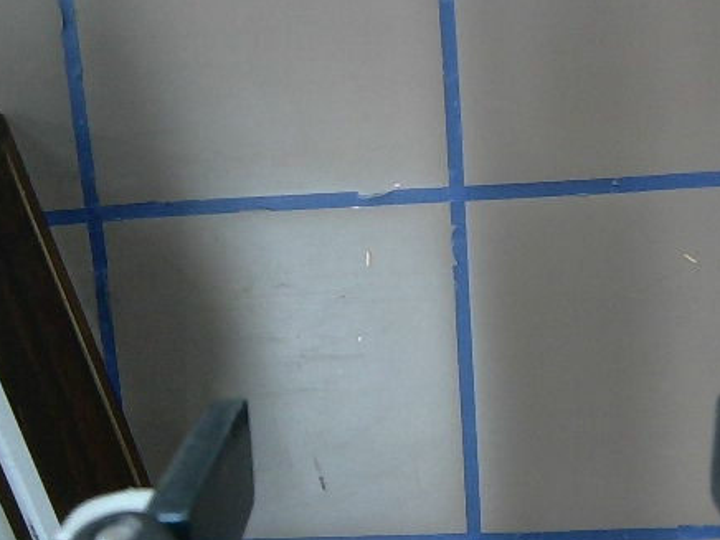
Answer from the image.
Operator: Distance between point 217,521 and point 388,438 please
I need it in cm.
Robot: 39.9 centimeters
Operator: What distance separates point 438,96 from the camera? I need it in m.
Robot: 0.468 meters
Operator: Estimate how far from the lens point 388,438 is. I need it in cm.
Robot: 51.7 centimeters
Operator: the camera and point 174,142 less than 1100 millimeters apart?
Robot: yes
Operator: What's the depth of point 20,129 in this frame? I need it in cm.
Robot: 50.4 centimeters
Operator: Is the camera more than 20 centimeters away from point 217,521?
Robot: no
